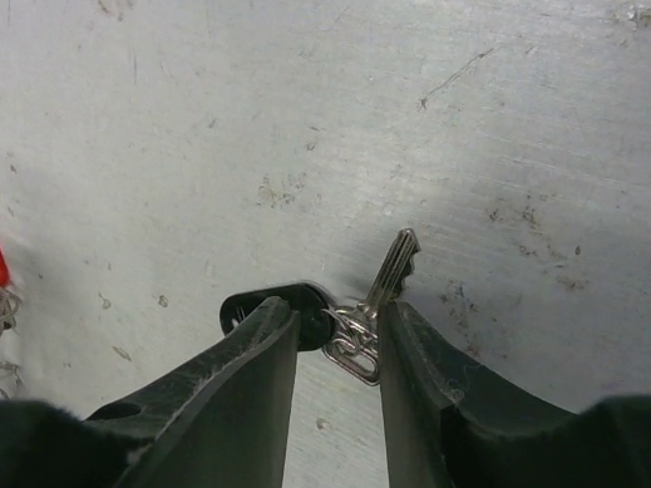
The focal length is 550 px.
deeper object, the point at x=617, y=245 vs the point at x=139, y=35 = The point at x=139, y=35.
greater camera distance (the point at x=305, y=345, the point at x=39, y=39) = The point at x=39, y=39.
the point at x=9, y=154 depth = 238 millimeters.
the point at x=612, y=26 z-depth = 109 millimeters.
